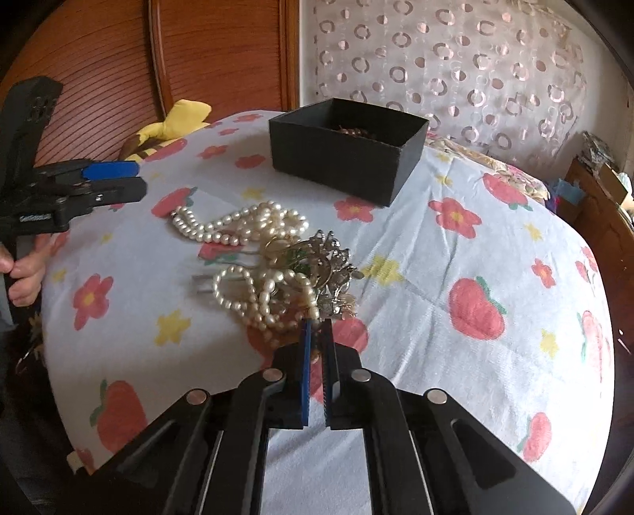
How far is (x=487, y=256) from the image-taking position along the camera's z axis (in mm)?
165

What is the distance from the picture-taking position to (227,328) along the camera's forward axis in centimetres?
13.0

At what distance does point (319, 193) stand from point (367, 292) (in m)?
0.106

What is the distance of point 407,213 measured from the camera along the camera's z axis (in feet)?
0.639

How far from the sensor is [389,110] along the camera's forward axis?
233 millimetres

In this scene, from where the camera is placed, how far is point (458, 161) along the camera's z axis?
0.276m

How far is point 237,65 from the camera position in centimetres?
74.4

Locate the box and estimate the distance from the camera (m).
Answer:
(349,150), 0.175 m

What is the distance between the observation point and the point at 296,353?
9.2 cm

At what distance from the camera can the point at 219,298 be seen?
0.451 ft

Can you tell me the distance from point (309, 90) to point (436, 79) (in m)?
1.148

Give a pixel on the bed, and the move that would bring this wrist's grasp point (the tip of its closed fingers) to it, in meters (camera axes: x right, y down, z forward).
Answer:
(435, 325), offset (0.070, -0.002, 0.001)

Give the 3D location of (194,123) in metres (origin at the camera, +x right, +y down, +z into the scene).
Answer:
(-0.353, -0.420, 0.558)

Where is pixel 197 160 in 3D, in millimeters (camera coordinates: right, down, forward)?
(-153, -139, 269)

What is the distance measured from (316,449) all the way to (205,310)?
0.101 meters

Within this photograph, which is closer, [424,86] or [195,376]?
[195,376]

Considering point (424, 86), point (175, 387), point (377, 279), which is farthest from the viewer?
point (424, 86)

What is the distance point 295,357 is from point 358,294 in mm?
67

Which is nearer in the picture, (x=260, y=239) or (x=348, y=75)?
(x=260, y=239)
